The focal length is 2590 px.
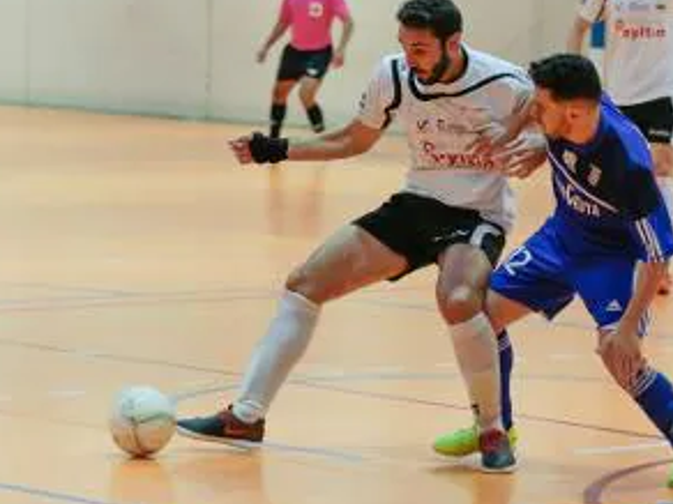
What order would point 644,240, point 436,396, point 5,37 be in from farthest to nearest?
point 5,37 → point 436,396 → point 644,240

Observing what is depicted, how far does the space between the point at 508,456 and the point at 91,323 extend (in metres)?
4.36

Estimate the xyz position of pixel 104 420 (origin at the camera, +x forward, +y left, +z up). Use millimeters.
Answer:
(10334, 922, -670)

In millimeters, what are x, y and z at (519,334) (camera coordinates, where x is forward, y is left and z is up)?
(13344, -946, -428)

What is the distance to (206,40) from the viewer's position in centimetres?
3182

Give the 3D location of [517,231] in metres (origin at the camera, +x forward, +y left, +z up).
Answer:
(18.81, -1.32, 0.15)

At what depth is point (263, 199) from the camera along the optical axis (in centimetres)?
2124

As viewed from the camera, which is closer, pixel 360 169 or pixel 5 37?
pixel 360 169

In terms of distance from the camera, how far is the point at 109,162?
24.8 metres

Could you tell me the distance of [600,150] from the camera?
9.11 meters

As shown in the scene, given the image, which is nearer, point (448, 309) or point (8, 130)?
point (448, 309)

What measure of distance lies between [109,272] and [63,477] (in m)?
6.67

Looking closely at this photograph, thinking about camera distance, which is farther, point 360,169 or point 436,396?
point 360,169

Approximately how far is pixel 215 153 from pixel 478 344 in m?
17.1

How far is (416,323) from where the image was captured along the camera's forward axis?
13712 mm

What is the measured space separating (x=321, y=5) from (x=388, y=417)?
1679 cm

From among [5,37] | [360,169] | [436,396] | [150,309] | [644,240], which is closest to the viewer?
[644,240]

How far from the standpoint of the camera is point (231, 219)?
1934 cm

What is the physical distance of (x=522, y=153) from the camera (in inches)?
380

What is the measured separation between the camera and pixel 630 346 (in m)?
8.96

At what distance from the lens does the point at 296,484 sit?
9089 millimetres

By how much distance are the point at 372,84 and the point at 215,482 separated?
1782 mm

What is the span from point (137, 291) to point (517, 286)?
18.1 ft
